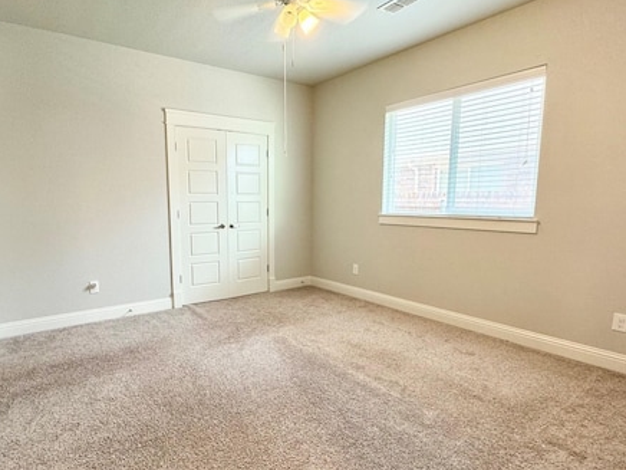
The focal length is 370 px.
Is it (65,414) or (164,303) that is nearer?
(65,414)

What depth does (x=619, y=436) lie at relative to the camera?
6.78ft

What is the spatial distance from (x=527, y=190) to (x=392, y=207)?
132cm

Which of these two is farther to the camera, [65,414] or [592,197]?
[592,197]

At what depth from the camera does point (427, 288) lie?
389cm

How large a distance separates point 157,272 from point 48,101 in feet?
6.21

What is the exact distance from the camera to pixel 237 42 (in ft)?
11.4

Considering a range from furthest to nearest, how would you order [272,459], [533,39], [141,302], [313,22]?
[141,302] > [533,39] > [313,22] > [272,459]

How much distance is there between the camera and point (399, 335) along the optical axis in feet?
11.0

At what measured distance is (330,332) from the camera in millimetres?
3381

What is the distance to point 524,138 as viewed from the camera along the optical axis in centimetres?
323

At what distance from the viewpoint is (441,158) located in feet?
12.5

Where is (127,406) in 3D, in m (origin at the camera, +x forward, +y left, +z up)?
(2.01, 1.11, -1.01)

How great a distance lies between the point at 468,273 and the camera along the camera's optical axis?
358 cm

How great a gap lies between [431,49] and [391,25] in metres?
0.61

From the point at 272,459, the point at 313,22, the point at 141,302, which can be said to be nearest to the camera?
the point at 272,459

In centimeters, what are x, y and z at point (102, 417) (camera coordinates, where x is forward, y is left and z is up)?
(189, 119, -103)

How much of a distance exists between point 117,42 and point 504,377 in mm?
4221

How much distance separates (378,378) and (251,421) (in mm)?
959

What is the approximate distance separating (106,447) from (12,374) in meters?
1.25

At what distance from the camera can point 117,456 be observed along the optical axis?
1.60m

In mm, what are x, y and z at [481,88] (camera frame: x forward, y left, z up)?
(3439, -1392, 1237)

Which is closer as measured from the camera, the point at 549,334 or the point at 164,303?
the point at 549,334
